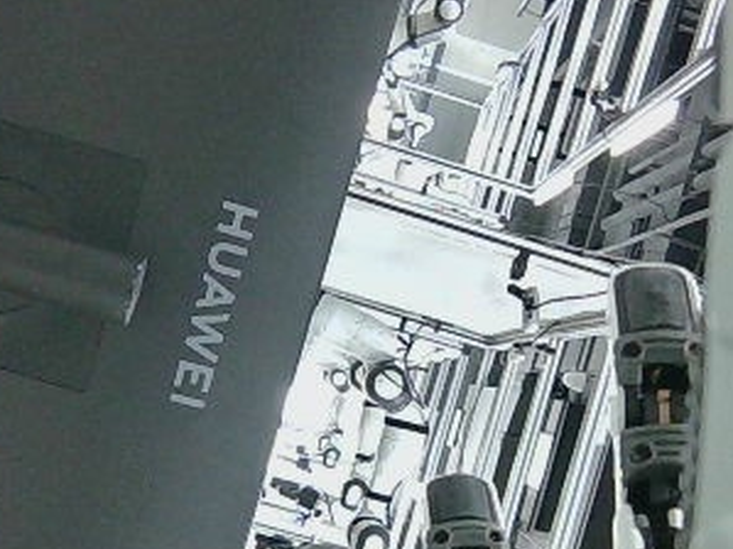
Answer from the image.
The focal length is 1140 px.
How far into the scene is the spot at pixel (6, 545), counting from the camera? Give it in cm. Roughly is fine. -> 58
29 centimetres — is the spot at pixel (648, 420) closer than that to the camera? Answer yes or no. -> Yes.
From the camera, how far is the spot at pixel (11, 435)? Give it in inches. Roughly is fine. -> 23
